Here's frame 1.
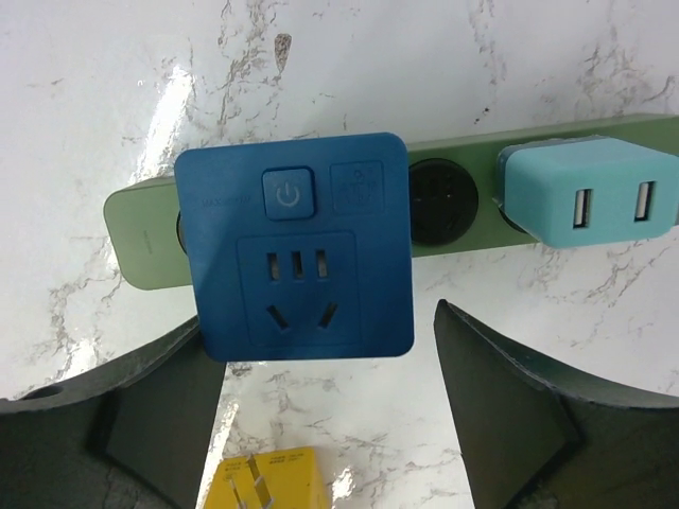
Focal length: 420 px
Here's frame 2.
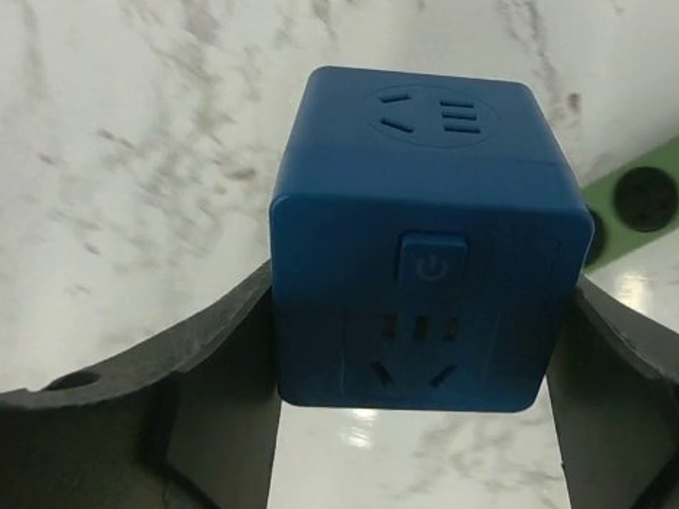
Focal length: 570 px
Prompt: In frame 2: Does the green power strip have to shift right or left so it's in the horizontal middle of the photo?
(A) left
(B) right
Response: A

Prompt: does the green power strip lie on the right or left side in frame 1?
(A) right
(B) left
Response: B

